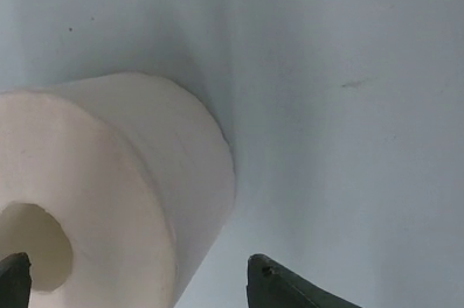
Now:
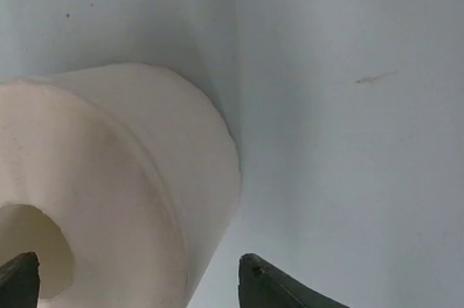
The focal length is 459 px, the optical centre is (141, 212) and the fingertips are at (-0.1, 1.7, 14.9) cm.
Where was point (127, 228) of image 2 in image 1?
[121, 224]
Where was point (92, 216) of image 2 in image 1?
[90, 213]
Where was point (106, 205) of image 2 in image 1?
[103, 203]
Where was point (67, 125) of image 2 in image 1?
[66, 130]
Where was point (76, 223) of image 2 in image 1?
[76, 220]
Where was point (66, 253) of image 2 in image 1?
[65, 248]
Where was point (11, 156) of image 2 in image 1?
[15, 159]
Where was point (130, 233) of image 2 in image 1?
[125, 230]
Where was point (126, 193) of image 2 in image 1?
[121, 192]
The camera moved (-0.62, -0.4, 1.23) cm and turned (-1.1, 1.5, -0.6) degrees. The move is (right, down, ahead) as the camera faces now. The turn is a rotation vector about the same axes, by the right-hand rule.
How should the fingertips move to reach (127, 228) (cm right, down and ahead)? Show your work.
Match in image 1: (121, 224)
Lens distortion: small
Corrected for the turn = (121, 224) rotated by (1.1, -1.5, 0.6) degrees = (109, 215)
Disparity in x = 109 - 127 = -18 px
Pixels from centre = 109 - 141 = -32 px
Depth = (focal length · move right - pixels from centre · move ahead) / disparity = (459 · (-0.62) - (-32) · 1.23) / (-18) = (-284.58 - (-39.36)) / (-18) = -245.22 / (-18) = 13.6 cm
Right of the camera = (x - centre x) · depth / focal length = (127 - 141) · 13.6 / 459 = -0.4 cm
Down from the camera = (y - centre y) · depth / focal length = (228 - 212) · 13.6 / 459 = 0.5 cm
From the fingertips = (right, down, depth) - fingertips = (-0.4, 0.5, 13.6) - (-0.1, 1.7, 14.9) = (-0.3, -1.2, -1.3) cm
Is that point where the fingertips would close? maybe
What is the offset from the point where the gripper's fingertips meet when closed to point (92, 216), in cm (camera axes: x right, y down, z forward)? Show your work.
Match in image 1: (90, 213)
Lens distortion: small
Corrected for the turn = (90, 213) rotated by (1.1, -1.5, 0.6) degrees = (78, 204)
Disparity in x = 78 - 92 = -14 px
Pixels from centre = 78 - 141 = -63 px
Depth = (focal length · move right - pixels from centre · move ahead) / disparity = (459 · (-0.62) - (-63) · 1.23) / (-14) = (-284.58 - (-77.49)) / (-14) = -207.09 / (-14) = 14.8 cm
Right of the camera = (x - centre x) · depth / focal length = (92 - 141) · 14.8 / 459 = -1.6 cm
Down from the camera = (y - centre y) · depth / focal length = (216 - 212) · 14.8 / 459 = 0.1 cm
From the fingertips = (right, down, depth) - fingertips = (-1.6, 0.1, 14.8) - (-0.1, 1.7, 14.9) = (-1.5, -1.6, -0.1) cm
Is that point where the fingertips would close? maybe
